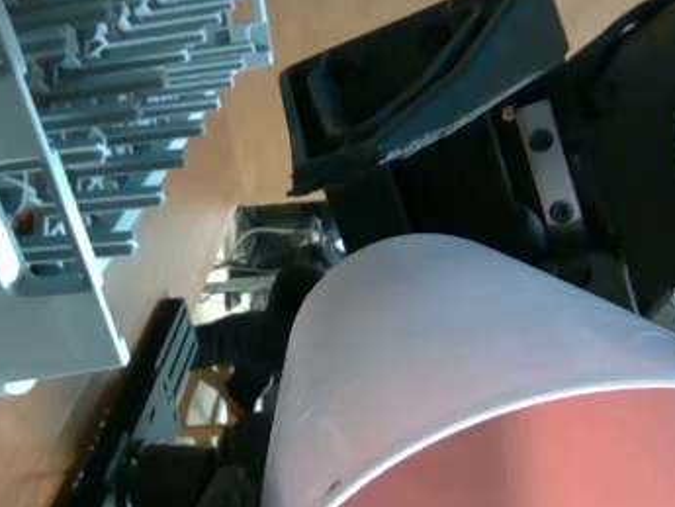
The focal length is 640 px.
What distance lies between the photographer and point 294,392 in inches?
4.02

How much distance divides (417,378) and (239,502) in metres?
0.03

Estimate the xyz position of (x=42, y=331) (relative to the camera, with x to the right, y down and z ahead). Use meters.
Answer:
(-0.136, 0.036, 0.277)

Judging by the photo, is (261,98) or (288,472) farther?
(261,98)

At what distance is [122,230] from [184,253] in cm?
33.8

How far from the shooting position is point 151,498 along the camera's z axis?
16.87 inches

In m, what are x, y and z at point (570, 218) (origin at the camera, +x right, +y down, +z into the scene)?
(0.061, -0.009, 0.179)

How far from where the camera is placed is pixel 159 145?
1.426ft

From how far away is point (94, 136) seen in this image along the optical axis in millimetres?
294

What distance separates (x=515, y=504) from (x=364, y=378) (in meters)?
0.07

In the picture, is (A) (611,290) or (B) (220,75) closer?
(A) (611,290)

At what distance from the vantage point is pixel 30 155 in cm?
23.1

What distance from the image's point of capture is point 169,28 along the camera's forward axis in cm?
44.3

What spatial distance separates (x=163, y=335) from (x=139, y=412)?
97mm

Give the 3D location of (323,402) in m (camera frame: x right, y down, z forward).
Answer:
(-0.002, 0.021, 0.088)

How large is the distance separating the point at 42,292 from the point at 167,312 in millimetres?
326

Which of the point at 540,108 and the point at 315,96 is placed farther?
the point at 540,108

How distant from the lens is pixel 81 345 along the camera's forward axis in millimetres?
281

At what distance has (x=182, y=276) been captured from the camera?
66.3 centimetres

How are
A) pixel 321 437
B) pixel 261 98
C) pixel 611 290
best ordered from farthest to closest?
pixel 261 98 → pixel 611 290 → pixel 321 437

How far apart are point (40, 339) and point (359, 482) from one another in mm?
255

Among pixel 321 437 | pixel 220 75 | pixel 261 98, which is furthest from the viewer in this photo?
pixel 261 98

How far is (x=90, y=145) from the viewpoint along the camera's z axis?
11.48 inches
